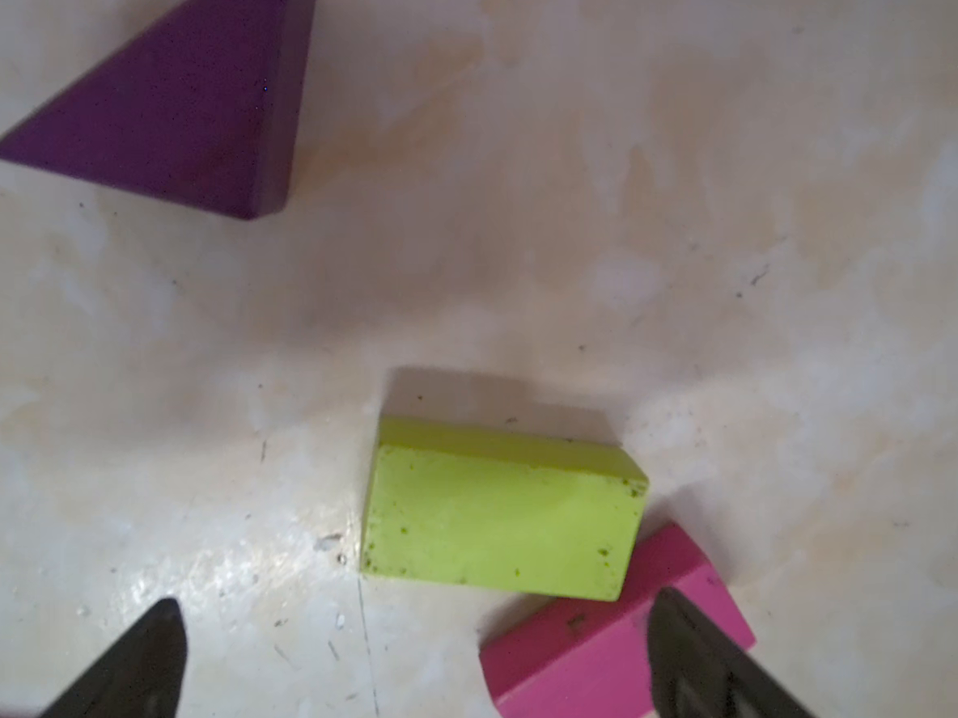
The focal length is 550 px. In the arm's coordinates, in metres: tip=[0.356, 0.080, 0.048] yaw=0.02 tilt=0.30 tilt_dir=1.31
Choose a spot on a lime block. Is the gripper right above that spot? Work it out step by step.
Lime block: pixel (502, 512)
Where the gripper would land: (398, 556)
Offset right in the image ≈ 0.023 m
Offset up in the image ≈ 0.009 m
Image right, in the arm's axes = (cos(yaw), sin(yaw)) = (cos(0.02), sin(0.02)) = (1.000, 0.020)
Image up, in the arm's axes = (-sin(yaw), cos(yaw)) = (-0.020, 1.000)
Move = offset right × image right + offset up × image up = 0.023 × (1.000, 0.020) + 0.009 × (-0.020, 1.000) = (0.023, 0.009) m
Goal = tip + move = (0.356, 0.080) + (0.023, 0.009) = (0.379, 0.089) m
Length of the move = √(0.023² + 0.009²) = 0.025 m
Lined up (within 0.02 m)? 0.025 ≥ 0.02, so no
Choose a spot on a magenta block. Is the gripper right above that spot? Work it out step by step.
Magenta block: pixel (594, 681)
Where the gripper would land: (398, 556)
Offset right in the image ≈ 0.048 m
Offset up in the image ≈ -0.035 m
Image right, in the arm's axes = (cos(yaw), sin(yaw)) = (cos(0.02), sin(0.02)) = (1.000, 0.020)
Image up, in the arm's axes = (-sin(yaw), cos(yaw)) = (-0.020, 1.000)
Move = offset right × image right + offset up × image up = 0.048 × (1.000, 0.020) + (-0.035) × (-0.020, 1.000) = (0.049, -0.034) m
Goal = tip + move = (0.356, 0.080) + (0.049, -0.034) = (0.405, 0.046) m
Length of the move = √(0.049² + (-0.034)²) = 0.060 m
Lined up (within 0.02 m)? 0.060 ≥ 0.02, so no
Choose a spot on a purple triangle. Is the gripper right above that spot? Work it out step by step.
Purple triangle: pixel (188, 95)
Where the gripper would land: (398, 556)
Offset right in the image ≈ -0.034 m
Offset up in the image ≈ 0.085 m
Image right, in the arm's axes = (cos(yaw), sin(yaw)) = (cos(0.02), sin(0.02)) = (1.000, 0.020)
Image up, in the arm's axes = (-sin(yaw), cos(yaw)) = (-0.020, 1.000)
Move = offset right × image right + offset up × image up = -0.034 × (1.000, 0.020) + 0.085 × (-0.020, 1.000) = (-0.036, 0.084) m
Goal = tip + move = (0.356, 0.080) + (-0.036, 0.084) = (0.320, 0.164) m
Length of the move = √((-0.036)² + 0.084²) = 0.091 m
Lined up (within 0.02 m)? 0.091 ≥ 0.02, so no
